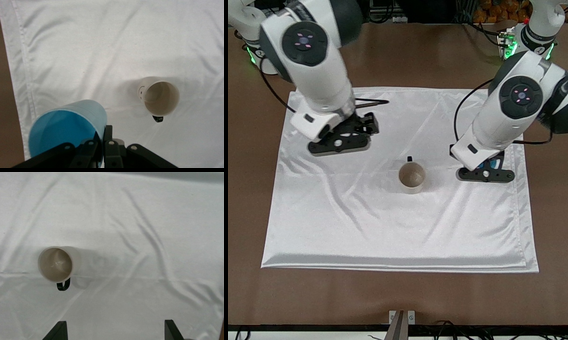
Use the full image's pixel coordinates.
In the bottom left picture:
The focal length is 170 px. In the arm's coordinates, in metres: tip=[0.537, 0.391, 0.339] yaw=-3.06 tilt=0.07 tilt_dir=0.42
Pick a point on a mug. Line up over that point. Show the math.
Mug: at (58, 264)
Where the gripper would land: (130, 266)
Gap right in the picture: about -0.218 m
Gap up in the picture: about 0.009 m
Picture right, in the arm's axes = (cos(yaw), sin(yaw)) = (cos(-3.06), sin(-3.06)) = (-0.997, -0.082)
Picture up, in the arm's axes = (-sin(yaw), cos(yaw)) = (0.082, -0.997)
Move = gap right * picture right + gap up * picture up = -0.218 * (-0.997, -0.082) + 0.009 * (0.082, -0.997) = (0.218, 0.009) m
Goal = tip + move = (0.537, 0.391) + (0.218, 0.009) = (0.755, 0.400) m
Distance to move = sqrt(0.218^2 + 0.009^2) = 0.218 m
Lined up before the move (within 0.02 m)? 0.218 >= 0.02, so no
